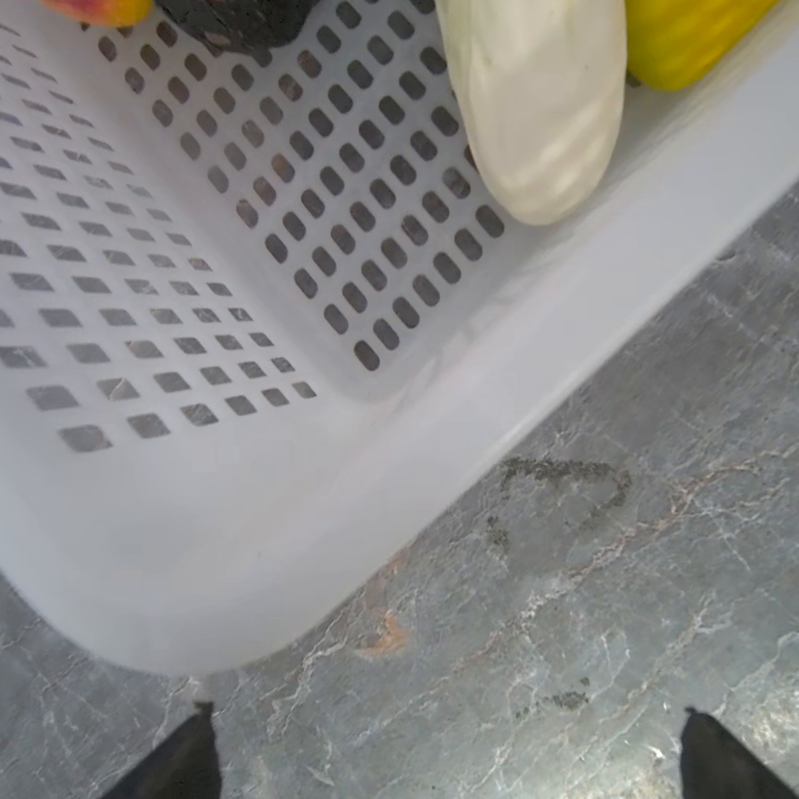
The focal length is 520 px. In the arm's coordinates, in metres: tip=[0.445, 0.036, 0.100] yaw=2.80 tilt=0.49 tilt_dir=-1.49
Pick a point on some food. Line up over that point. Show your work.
Food: pixel (535, 56)
Where the gripper would land: (495, 596)
Offset right in the picture: about 0.015 m
Offset up in the picture: about 0.132 m
Picture right, in the arm's axes = (cos(yaw), sin(yaw)) = (cos(2.80), sin(2.80)) = (-0.942, 0.335)
Picture up, in the arm's axes = (-sin(yaw), cos(yaw)) = (-0.335, -0.942)
Move = offset right * picture right + offset up * picture up = 0.015 * (-0.942, 0.335) + 0.132 * (-0.335, -0.942) = (-0.058, -0.119) m
New position = tip + move = (0.445, 0.036) + (-0.058, -0.119) = (0.387, -0.083) m
Length of the move = sqrt((-0.058)^2 + (-0.119)^2) = 0.132 m
Lined up already (within 0.02 m)? 0.132 >= 0.02, so no
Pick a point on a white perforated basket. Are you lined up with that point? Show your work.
White perforated basket: pixel (158, 281)
Where the gripper would land: (495, 596)
Offset right in the picture: about -0.088 m
Offset up in the picture: about 0.092 m
Picture right, in the arm's axes = (cos(yaw), sin(yaw)) = (cos(2.80), sin(2.80)) = (-0.942, 0.335)
Picture up, in the arm's axes = (-sin(yaw), cos(yaw)) = (-0.335, -0.942)
Move = offset right * picture right + offset up * picture up = -0.088 * (-0.942, 0.335) + 0.092 * (-0.335, -0.942) = (0.052, -0.116) m
New position = tip + move = (0.445, 0.036) + (0.052, -0.116) = (0.497, -0.080) m
Length of the move = sqrt(0.052^2 + (-0.116)^2) = 0.127 m
Lined up (within 0.02 m)? 0.127 >= 0.02, so no
